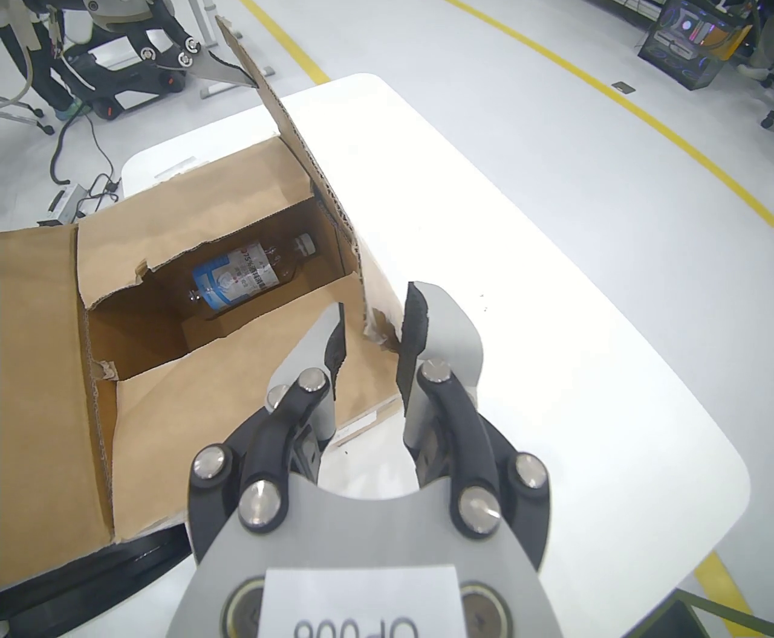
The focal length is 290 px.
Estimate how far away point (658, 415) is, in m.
0.317
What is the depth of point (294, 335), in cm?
21.4
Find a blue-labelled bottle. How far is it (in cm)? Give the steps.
Pixel: (240, 278)
Endpoints: (188, 299), (312, 241)
Apparent size = √((312 - 188)² + (299 - 241)²) = 137 px
Physical size ≈ 18.0 cm
Depth = focal length · physical size / apparent size = 290 · 18.0 / 137 = 38.1 cm
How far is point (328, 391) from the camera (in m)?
0.084
